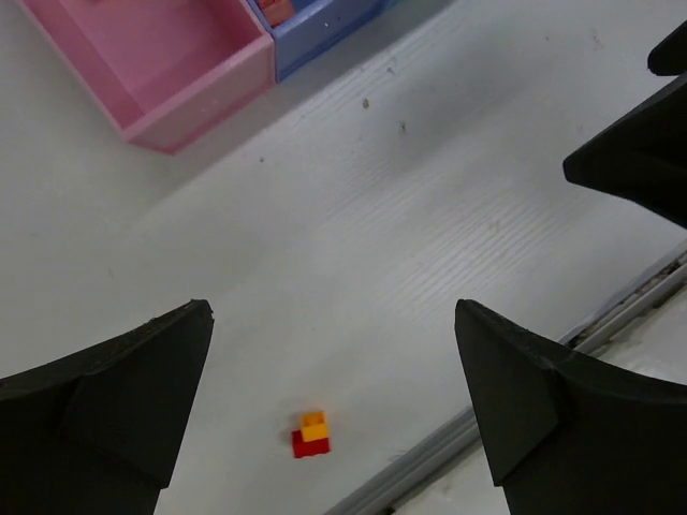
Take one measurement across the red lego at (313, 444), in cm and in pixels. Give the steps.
True size ≈ 2.3 cm
Edge pixels: (292, 444), (329, 444)
Size in the image = 329 - 292 = 37 px
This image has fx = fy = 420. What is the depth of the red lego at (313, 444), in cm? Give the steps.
Distance = focal length · true size / size in the image = 420 · 2.3 / 37 = 26.1 cm
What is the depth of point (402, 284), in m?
0.272
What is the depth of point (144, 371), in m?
0.104
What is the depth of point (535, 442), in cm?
8.8
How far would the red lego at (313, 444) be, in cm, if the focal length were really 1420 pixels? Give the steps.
Distance = focal length · true size / size in the image = 1420 · 2.3 / 37 = 88.3 cm
